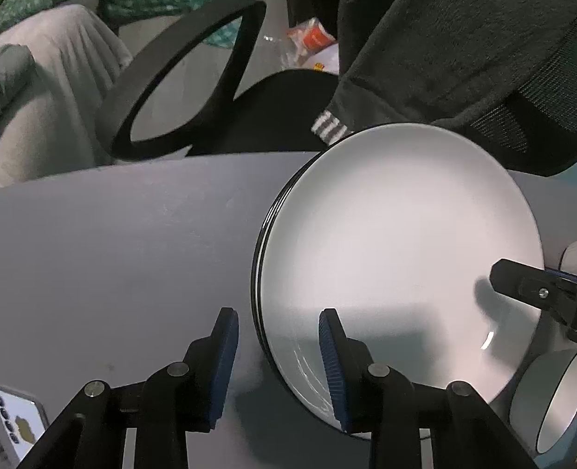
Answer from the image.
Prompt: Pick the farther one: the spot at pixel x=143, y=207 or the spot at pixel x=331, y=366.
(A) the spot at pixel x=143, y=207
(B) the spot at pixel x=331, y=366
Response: A

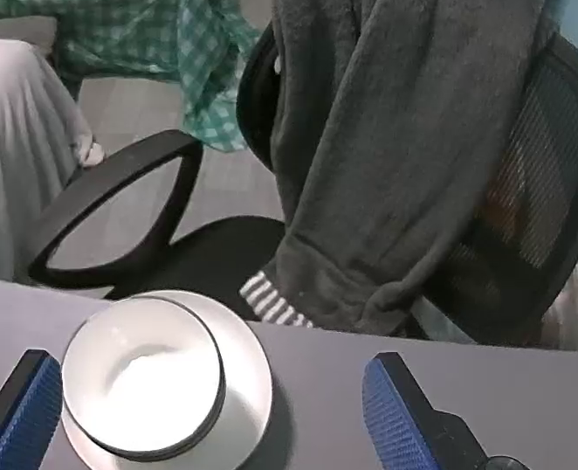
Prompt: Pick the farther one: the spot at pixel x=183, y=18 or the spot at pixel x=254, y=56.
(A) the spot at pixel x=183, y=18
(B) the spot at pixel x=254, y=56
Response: A

